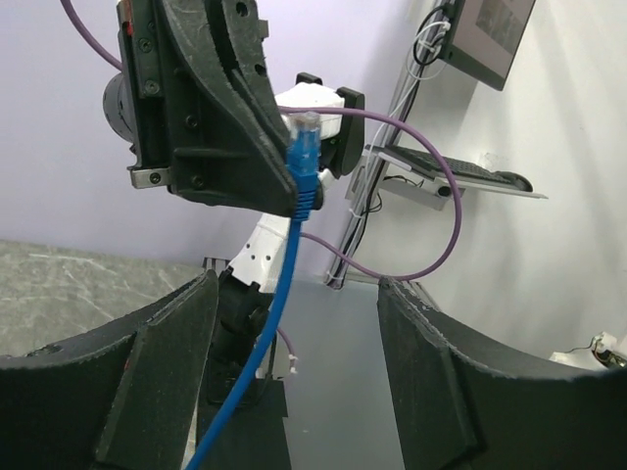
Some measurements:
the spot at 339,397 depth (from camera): 61.1 centimetres
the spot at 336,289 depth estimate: 91.1 centimetres
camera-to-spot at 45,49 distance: 60.4 centimetres
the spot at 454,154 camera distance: 94.6 centimetres
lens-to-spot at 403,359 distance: 10.8 centimetres
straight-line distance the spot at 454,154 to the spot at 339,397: 64.8 centimetres
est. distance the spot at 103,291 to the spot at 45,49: 40.1 centimetres
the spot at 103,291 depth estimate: 65.8 centimetres
